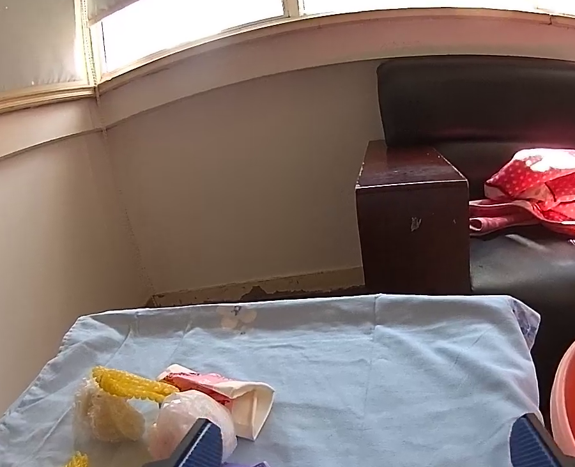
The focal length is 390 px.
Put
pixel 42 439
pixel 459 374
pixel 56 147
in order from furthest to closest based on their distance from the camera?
pixel 56 147 > pixel 42 439 > pixel 459 374

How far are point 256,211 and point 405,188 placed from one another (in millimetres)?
877

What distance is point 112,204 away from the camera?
4.716ft

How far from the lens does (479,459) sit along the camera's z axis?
189mm

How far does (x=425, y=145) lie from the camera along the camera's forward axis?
3.364 ft

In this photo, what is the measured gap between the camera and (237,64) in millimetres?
1230

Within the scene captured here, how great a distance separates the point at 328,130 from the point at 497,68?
57.5cm

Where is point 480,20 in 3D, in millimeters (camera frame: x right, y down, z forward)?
(559, -724, 1027)

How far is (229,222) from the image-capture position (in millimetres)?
1456

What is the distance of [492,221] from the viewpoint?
78.3 cm

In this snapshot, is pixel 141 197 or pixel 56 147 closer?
pixel 56 147

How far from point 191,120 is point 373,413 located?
4.178ft

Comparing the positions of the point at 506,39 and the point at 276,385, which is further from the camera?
the point at 506,39

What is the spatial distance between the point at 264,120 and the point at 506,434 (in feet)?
4.057

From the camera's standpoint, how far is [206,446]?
0.100 metres

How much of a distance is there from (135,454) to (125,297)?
129.8cm

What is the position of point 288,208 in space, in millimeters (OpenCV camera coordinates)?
(2, -88, 1401)

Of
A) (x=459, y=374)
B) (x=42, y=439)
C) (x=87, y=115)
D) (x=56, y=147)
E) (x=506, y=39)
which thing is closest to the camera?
(x=459, y=374)

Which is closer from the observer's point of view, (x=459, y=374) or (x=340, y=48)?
(x=459, y=374)

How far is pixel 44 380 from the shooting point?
378mm

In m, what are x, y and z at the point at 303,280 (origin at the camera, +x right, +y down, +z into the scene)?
(0.060, 0.177, 1.495)

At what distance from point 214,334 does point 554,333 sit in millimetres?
582

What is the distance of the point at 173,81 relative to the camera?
1.277 m
